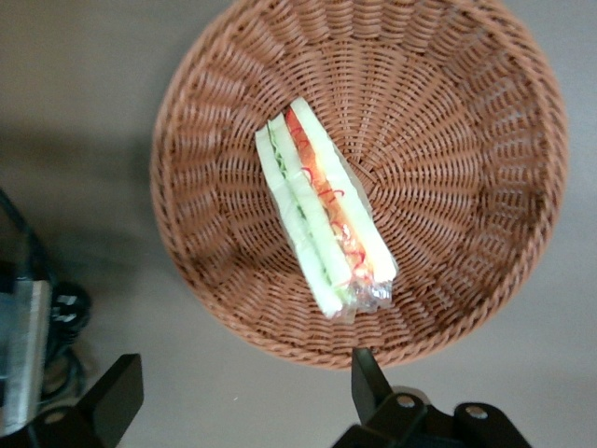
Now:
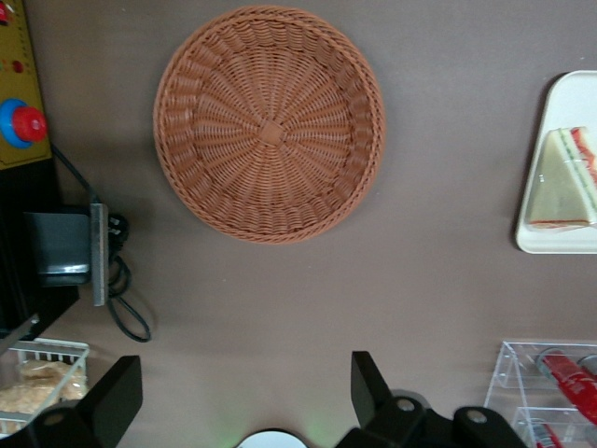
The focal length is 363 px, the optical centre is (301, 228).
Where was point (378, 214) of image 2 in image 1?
[496, 325]
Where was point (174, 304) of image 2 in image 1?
[151, 428]
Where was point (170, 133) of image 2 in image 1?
[179, 168]
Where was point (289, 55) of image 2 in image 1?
[401, 58]
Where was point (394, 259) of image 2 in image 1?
[507, 395]
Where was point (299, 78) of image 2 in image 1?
[412, 99]
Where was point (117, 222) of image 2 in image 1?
[71, 301]
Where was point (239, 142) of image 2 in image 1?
hidden
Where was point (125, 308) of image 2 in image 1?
hidden
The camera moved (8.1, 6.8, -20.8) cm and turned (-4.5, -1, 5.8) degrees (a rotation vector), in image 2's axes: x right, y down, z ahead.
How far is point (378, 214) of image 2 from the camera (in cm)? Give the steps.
Match in image 1: (496, 325)
Lens distortion: small
Corrected for the turn = (496, 325) rotated by (4.5, 1, -5.8) degrees = (508, 276)
Shift in x = 508 - 378 = 130 px
Pixels from centre = 508 - 301 = 207 px
Depth = (focal length * move right - pixels from centre * move ahead) / shift = (363 * 8.1 - 207 * (-20.8)) / 130 = (2940.3 - (-4305.6)) / 130 = 7245.9 / 130 = 55.7 cm
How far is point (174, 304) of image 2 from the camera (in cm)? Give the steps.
Match in image 1: (151, 428)
Lens distortion: small
Corrected for the turn = (151, 428) rotated by (4.5, 1, -5.8) degrees = (183, 404)
Shift in y = 404 - 304 = 100 px
Pixels from centre = 404 - 228 = 176 px
Depth = (focal length * move down - pixels from centre * move ahead) / shift = (363 * 6.8 - 176 * (-20.8)) / 100 = (2468.4 - (-3660.8)) / 100 = 6129.2 / 100 = 61.3 cm
